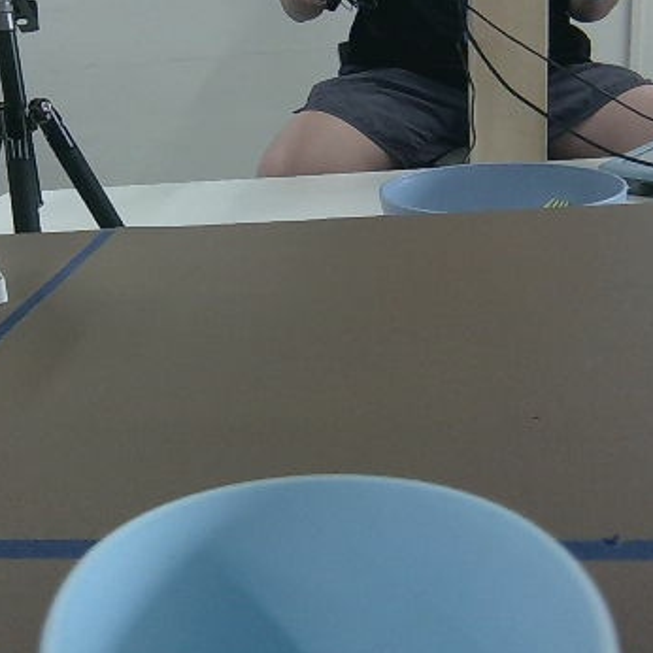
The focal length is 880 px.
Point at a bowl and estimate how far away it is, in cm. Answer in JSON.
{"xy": [474, 185], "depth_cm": 79.7}
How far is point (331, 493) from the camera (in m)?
0.195
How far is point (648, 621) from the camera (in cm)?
22.3
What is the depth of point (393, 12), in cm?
150.7
